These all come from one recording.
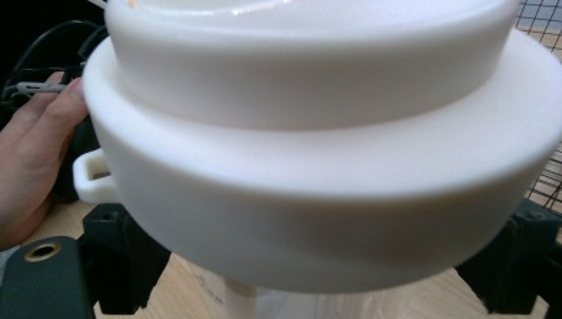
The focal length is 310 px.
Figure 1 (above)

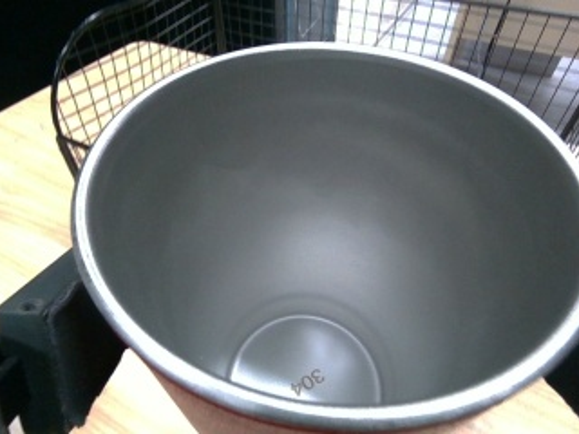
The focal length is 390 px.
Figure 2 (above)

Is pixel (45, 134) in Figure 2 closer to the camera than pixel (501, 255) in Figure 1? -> no
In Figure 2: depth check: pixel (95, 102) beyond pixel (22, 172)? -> yes
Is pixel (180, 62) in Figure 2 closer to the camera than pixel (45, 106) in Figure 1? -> no
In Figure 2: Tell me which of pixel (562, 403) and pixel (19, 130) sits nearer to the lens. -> pixel (562, 403)
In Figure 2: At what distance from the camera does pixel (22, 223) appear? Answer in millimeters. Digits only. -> 353
